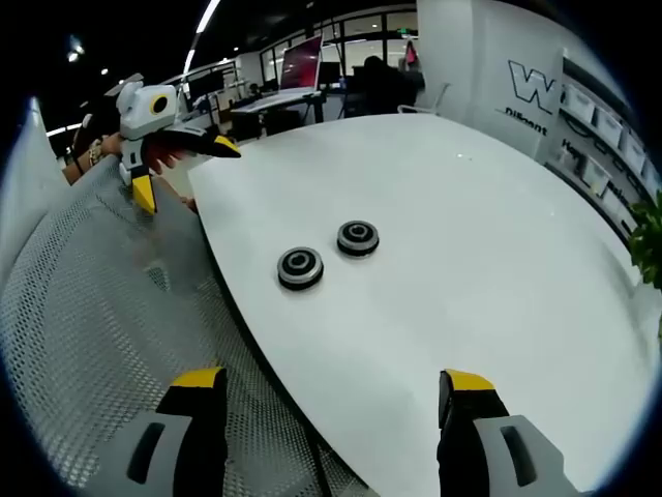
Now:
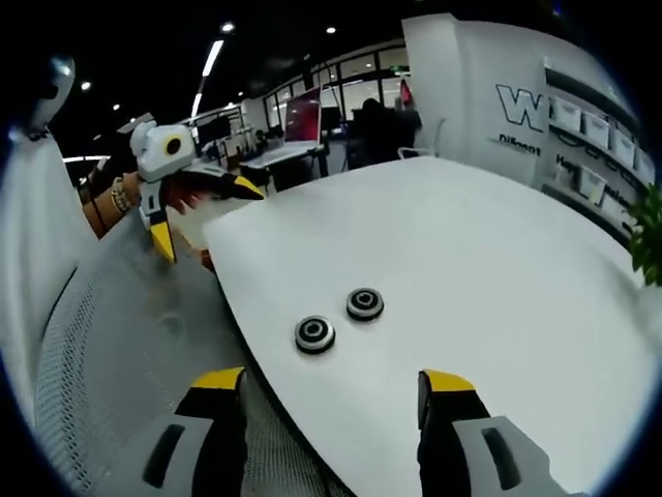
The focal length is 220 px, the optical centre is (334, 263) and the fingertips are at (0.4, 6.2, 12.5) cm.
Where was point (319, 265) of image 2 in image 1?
[308, 199]
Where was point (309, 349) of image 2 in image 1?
[293, 283]
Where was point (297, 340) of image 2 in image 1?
[280, 273]
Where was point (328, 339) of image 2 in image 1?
[316, 272]
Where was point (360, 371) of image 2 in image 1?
[350, 310]
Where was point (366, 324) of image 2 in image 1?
[358, 259]
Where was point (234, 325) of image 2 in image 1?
[213, 264]
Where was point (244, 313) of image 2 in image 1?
[224, 249]
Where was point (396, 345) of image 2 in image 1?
[392, 284]
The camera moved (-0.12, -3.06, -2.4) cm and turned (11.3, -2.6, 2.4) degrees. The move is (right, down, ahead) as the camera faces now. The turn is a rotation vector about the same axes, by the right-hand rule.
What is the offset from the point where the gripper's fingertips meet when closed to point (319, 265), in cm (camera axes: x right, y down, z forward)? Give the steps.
Match in image 1: (308, 199)
Lens distortion: too large to triangulate
Depth ≈ 33.8 cm
Right of the camera = (x − centre x) × depth ÷ focal length = (319 − 334) × 33.8 ÷ 220 = -2.3 cm
Down from the camera = (y − centre y) × depth ÷ focal length = (265 − 263) × 33.8 ÷ 220 = 0.3 cm
From the fingertips = (right, down, depth) − fingertips = (-2.3, 0.3, 33.8) − (0.4, 6.2, 12.5) = (-2.7, -5.9, 21.3) cm
Between the fingers? no
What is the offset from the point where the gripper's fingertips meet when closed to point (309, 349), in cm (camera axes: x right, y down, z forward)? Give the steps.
Match in image 1: (293, 283)
Lens distortion: too large to triangulate
Depth ≈ 21.4 cm
Right of the camera ≈ -2.5 cm
Down from the camera ≈ 8.8 cm
From the fingertips = (right, down, depth) − fingertips = (-2.5, 8.8, 21.4) − (0.4, 6.2, 12.5) = (-2.9, 2.6, 8.9) cm
Between the fingers? no
